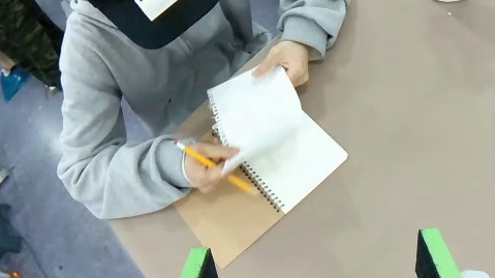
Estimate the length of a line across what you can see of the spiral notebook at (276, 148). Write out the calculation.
True span ~ 23.4 cm
Endpoints: (225, 81), (309, 192)
Span in pixels = sqrt((309 - 225)**2 + (192 - 81)**2) = 139 px
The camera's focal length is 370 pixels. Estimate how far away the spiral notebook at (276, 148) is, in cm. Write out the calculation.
Depth = focal length * true span / span in pixels = 370 * 23.4 / 139 = 62.3 cm
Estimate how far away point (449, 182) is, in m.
0.567
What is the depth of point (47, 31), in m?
1.642
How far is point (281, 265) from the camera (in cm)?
57.2
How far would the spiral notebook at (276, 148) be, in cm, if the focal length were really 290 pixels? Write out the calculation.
Depth = focal length * true span / span in pixels = 290 * 23.4 / 139 = 48.8 cm
